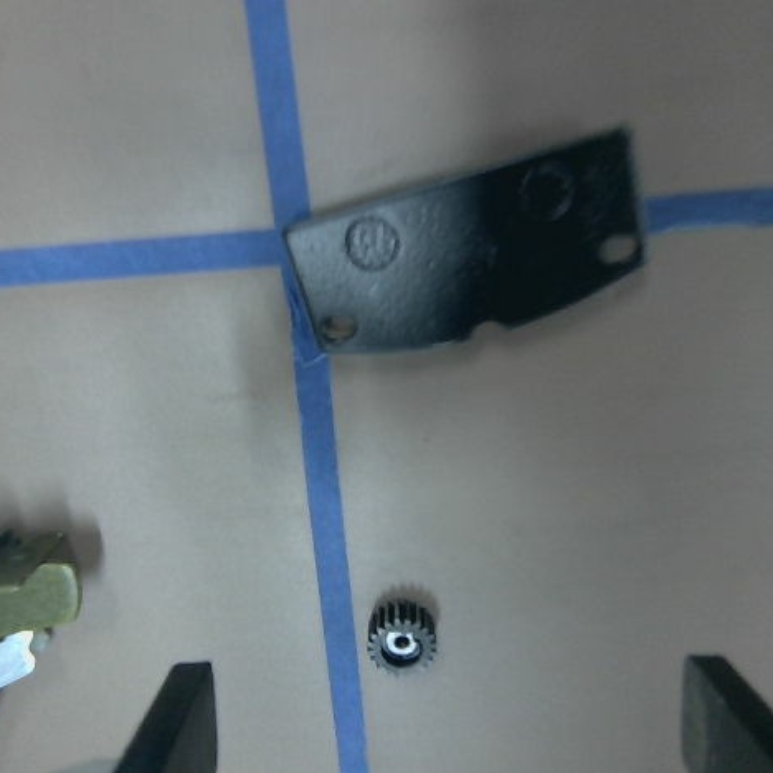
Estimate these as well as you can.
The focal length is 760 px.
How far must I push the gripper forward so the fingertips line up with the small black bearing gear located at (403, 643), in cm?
About 9.3 cm along the axis.
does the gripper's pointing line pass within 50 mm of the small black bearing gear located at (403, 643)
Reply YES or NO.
YES
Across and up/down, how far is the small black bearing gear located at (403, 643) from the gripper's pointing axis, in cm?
Shift 0.6 cm to the left and 3.4 cm down.
